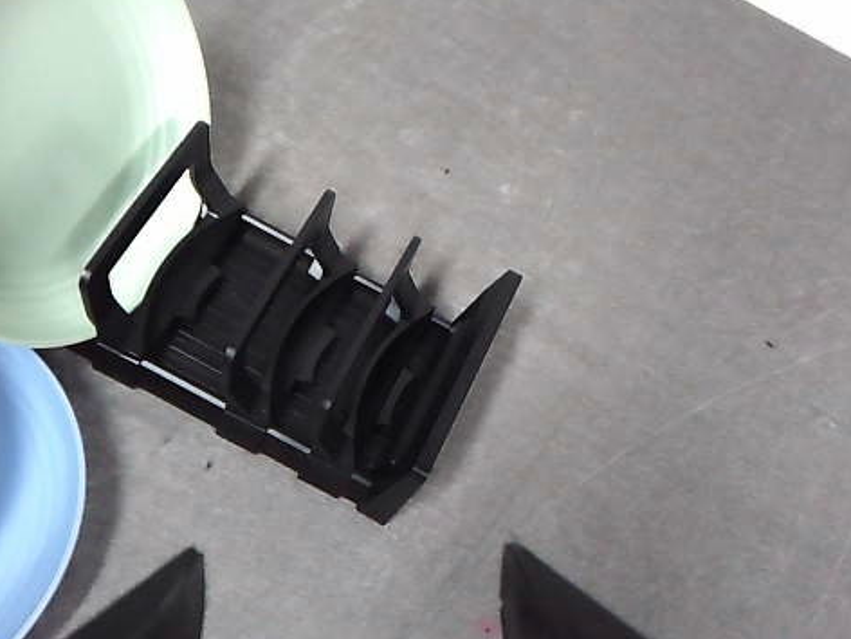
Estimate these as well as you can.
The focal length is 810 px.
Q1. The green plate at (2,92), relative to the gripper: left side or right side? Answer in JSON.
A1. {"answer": "left"}

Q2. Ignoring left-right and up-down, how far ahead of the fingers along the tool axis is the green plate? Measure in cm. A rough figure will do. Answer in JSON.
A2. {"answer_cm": 28}

